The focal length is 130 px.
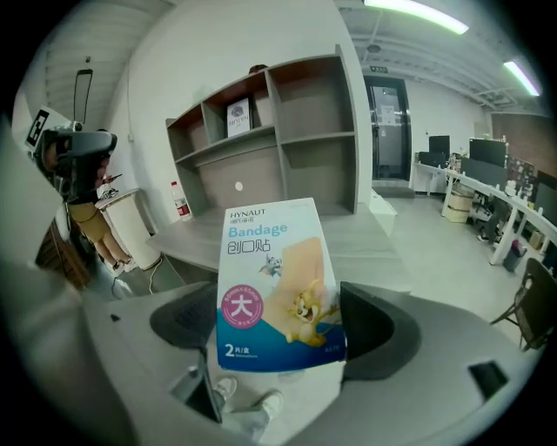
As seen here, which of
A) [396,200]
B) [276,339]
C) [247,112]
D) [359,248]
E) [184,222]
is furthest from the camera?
[396,200]

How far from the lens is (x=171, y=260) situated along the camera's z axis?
0.56 metres

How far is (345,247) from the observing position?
297 mm

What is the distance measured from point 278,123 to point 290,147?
13.9 centimetres

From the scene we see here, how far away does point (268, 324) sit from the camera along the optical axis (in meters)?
0.07

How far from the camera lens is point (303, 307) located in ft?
0.24

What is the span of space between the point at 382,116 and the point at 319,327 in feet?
11.78

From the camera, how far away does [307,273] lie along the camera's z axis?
0.08m

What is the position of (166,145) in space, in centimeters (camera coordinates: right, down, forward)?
(-82.3, -55.3, 71.3)

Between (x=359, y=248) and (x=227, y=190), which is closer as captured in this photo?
(x=359, y=248)

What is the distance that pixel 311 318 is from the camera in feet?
0.23

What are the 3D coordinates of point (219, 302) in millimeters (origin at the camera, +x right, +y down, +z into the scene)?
(-39, 55, 76)

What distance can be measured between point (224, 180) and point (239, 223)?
0.70 meters

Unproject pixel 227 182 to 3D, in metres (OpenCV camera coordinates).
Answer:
(-0.288, -0.218, 0.700)

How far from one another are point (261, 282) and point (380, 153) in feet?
11.43

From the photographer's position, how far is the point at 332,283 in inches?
3.11

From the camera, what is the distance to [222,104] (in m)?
0.47

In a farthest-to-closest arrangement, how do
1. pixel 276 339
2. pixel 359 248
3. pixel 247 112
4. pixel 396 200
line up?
pixel 396 200 > pixel 247 112 > pixel 359 248 > pixel 276 339

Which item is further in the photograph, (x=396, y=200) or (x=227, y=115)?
(x=396, y=200)

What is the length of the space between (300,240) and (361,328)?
6.8 cm

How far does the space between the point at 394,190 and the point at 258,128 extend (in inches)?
128.99

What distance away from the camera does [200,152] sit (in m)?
0.55
